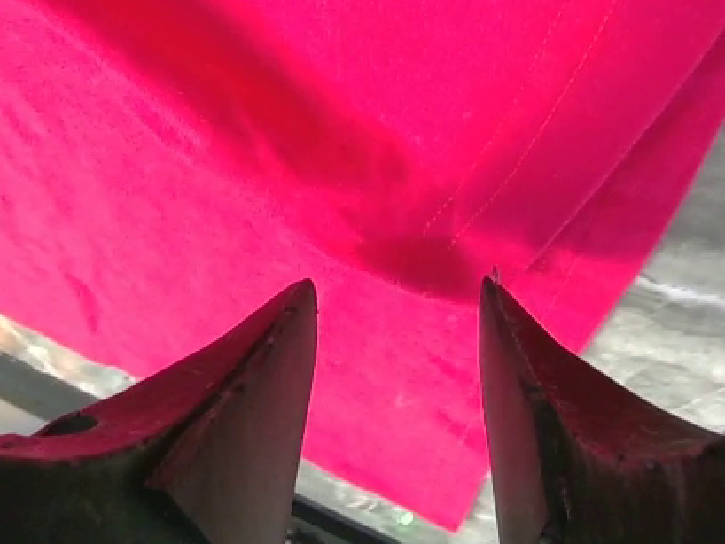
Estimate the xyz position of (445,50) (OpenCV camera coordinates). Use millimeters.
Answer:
(15, -41, 125)

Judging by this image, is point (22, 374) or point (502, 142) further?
point (22, 374)

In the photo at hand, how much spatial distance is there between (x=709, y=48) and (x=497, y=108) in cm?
4.1

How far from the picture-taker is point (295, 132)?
15.1cm

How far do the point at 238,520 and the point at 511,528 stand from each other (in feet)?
0.126

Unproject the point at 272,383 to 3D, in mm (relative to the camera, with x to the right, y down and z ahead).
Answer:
(-14, 17, 111)

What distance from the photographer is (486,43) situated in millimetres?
120

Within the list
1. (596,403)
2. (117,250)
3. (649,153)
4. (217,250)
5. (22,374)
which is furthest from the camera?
(22,374)

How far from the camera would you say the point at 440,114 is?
13.8 centimetres

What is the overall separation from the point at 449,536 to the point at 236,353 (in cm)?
31.7

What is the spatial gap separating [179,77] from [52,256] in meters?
0.183

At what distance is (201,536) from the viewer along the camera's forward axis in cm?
8.0

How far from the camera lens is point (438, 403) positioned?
251 millimetres

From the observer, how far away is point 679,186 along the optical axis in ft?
0.425

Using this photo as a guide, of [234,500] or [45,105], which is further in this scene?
[45,105]

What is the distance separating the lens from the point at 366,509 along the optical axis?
415mm

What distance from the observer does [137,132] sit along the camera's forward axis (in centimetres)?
20.0

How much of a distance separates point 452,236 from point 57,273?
0.219 m

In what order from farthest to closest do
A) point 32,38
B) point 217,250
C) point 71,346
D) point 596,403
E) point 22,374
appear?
point 22,374 > point 71,346 > point 217,250 > point 32,38 > point 596,403

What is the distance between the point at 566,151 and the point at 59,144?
167 mm

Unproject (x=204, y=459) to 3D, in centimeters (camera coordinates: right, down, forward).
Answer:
(-1.7, 2.1, 8.1)

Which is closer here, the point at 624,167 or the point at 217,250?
the point at 624,167

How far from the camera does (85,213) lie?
0.256m
